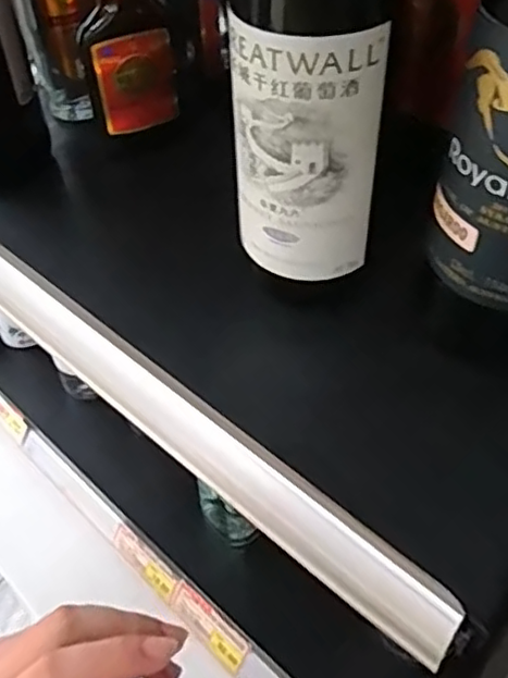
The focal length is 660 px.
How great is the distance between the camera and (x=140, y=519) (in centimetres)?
68.2

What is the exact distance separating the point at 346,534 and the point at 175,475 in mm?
362

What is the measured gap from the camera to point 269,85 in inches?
10.39

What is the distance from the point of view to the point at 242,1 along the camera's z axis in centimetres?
25.2

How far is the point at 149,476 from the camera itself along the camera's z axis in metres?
0.67

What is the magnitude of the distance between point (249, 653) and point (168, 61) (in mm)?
440

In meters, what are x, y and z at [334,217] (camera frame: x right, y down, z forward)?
(0.038, -0.059, 0.316)

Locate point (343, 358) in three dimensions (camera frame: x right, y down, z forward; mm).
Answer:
(49, 8, 380)

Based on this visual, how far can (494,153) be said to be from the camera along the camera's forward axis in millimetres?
255

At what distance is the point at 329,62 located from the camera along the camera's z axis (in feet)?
0.82

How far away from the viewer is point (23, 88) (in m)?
0.41

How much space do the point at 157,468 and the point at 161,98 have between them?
0.37 meters

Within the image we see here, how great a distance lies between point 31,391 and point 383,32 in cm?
58.3

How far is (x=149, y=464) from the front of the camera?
67.4 cm

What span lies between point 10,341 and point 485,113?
594 mm

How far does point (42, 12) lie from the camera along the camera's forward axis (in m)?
0.43

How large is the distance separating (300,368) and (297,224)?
0.10 m

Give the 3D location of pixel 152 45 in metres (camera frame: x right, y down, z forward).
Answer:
(-0.066, -0.194, 0.410)
